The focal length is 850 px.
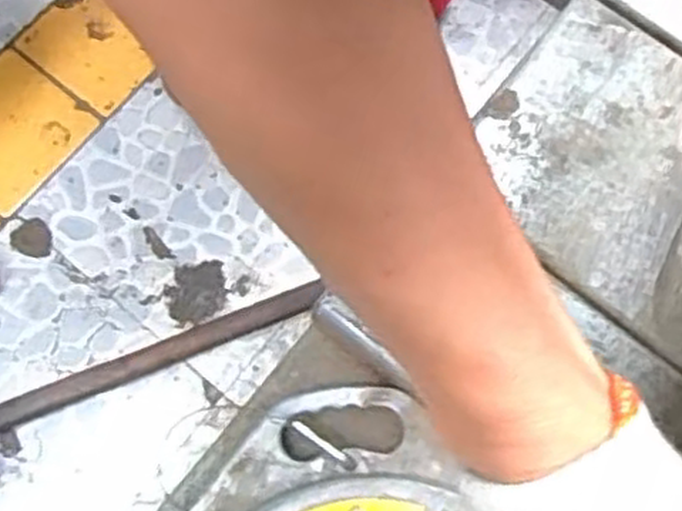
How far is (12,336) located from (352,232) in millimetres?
715

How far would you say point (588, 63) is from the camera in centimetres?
76.3

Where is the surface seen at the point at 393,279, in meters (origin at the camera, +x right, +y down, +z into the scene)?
(0.014, 0.006, 0.233)

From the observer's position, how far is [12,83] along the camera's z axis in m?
0.931

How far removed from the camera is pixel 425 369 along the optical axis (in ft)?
0.788

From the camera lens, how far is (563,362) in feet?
0.775

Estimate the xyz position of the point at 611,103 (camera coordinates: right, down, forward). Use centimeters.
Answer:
(23.7, -13.5, 75.5)

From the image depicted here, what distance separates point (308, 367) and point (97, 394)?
0.833 ft

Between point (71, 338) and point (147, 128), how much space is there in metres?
0.243

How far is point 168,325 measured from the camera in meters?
0.877

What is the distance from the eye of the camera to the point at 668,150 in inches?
29.38

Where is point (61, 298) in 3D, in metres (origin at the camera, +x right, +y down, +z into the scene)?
(-0.291, 0.044, 0.873)

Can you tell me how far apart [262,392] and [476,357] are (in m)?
0.505

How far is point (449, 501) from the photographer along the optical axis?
64.9cm

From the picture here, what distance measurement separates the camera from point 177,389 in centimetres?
85.9

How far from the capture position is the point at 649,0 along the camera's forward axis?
2.582 ft
